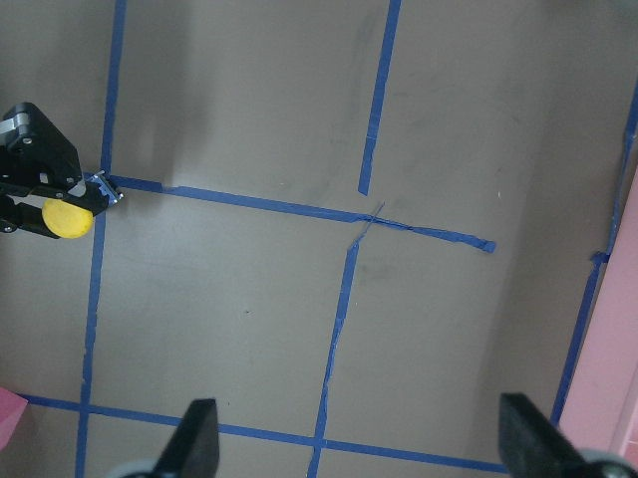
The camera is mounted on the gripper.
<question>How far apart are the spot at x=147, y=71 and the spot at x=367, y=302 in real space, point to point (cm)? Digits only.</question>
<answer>29.8</answer>
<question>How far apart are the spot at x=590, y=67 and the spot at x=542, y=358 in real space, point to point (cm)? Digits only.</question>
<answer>28.0</answer>
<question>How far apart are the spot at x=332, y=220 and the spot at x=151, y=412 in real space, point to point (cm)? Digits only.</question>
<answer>27.1</answer>
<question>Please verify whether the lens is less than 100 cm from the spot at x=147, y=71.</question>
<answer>Yes.</answer>
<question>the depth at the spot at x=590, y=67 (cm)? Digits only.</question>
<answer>41.9</answer>
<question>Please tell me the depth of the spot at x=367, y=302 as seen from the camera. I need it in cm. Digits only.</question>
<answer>45.4</answer>
